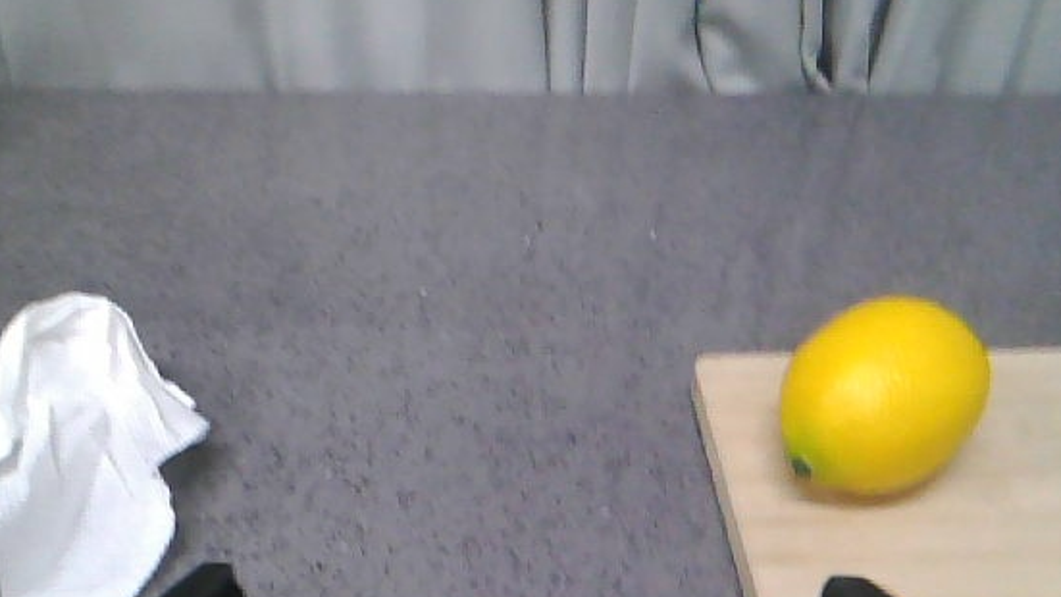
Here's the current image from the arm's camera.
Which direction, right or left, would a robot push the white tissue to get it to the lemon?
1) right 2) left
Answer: 1)
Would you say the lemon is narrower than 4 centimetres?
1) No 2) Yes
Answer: 1)
